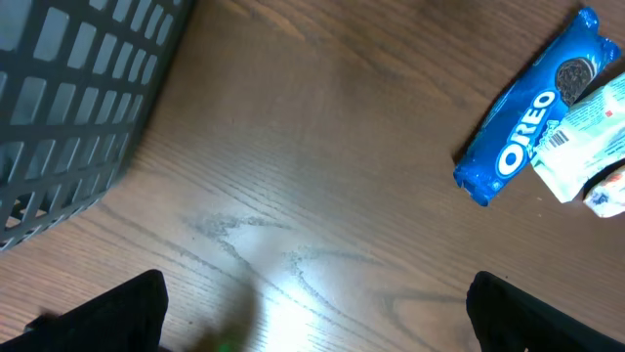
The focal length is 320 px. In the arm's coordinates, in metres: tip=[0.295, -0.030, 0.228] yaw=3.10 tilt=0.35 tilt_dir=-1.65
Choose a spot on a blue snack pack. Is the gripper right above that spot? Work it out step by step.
Blue snack pack: at (528, 111)
Going straight down, the gripper lands at: (310, 184)
Gap right in the picture: about 0.203 m
Gap up in the picture: about 0.076 m
Picture right, in the arm's axes = (cos(yaw), sin(yaw)) = (cos(3.10), sin(3.10)) = (-0.999, 0.042)
Picture up, in the arm's axes = (-sin(yaw), cos(yaw)) = (-0.042, -0.999)
Move = gap right * picture right + gap up * picture up = 0.203 * (-0.999, 0.042) + 0.076 * (-0.042, -0.999) = (-0.206, -0.067) m
New position = tip + move = (0.295, -0.030) + (-0.206, -0.067) = (0.089, -0.097) m
Distance to move = sqrt((-0.206)^2 + (-0.067)^2) = 0.217 m
Lined up (within 0.02 m)? 0.217 >= 0.02, so no
